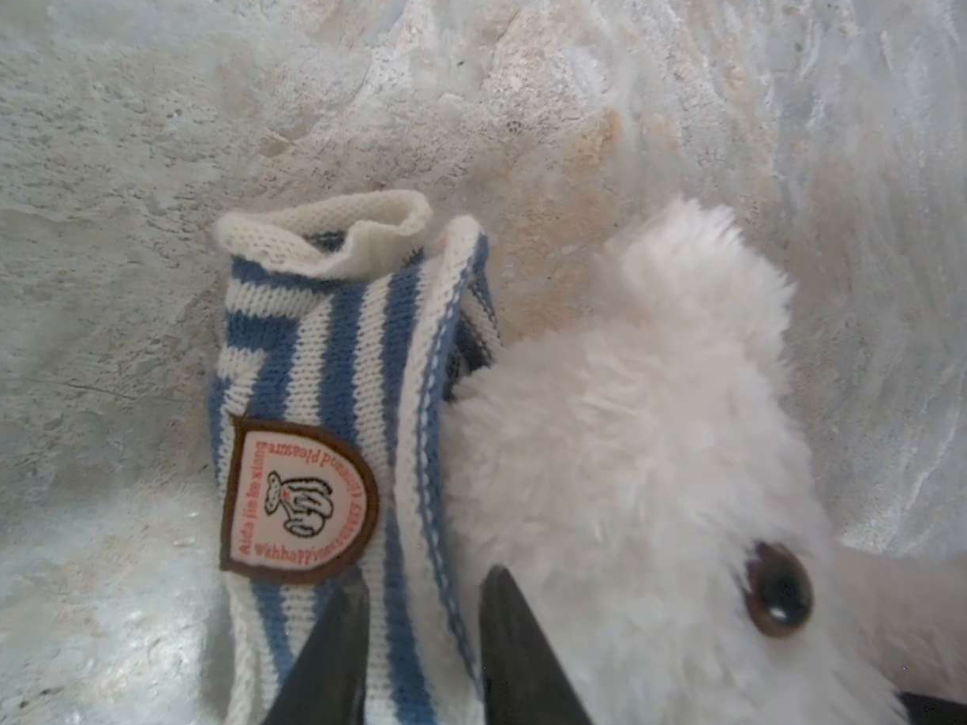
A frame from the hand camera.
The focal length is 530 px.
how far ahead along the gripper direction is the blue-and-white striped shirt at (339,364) 1.4 inches in the pointing direction.
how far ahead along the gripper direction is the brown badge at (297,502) 0.8 inches in the pointing direction.
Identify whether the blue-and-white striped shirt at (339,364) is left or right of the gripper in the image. Hmm, left.
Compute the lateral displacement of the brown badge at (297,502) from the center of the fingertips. Roughly 1.0 inches to the left for the brown badge at (297,502).
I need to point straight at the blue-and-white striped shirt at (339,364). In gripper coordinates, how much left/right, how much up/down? The in-plane displacement from the gripper axis to the blue-and-white striped shirt at (339,364) amounts to 0.7 inches to the left and 0.9 inches up.
